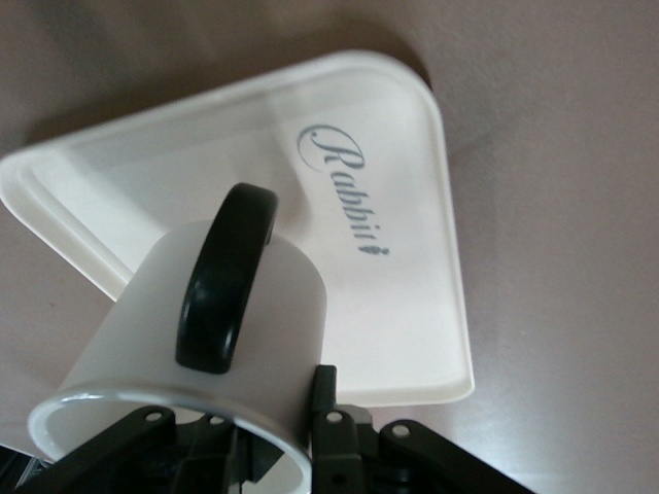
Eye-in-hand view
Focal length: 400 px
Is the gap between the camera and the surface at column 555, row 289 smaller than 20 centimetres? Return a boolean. false
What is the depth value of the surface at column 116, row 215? 21.8 centimetres
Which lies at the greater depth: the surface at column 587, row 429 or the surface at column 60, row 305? the surface at column 587, row 429
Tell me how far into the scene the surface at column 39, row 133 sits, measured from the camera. 18.4 centimetres
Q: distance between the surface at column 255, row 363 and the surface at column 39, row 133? 15.8 centimetres
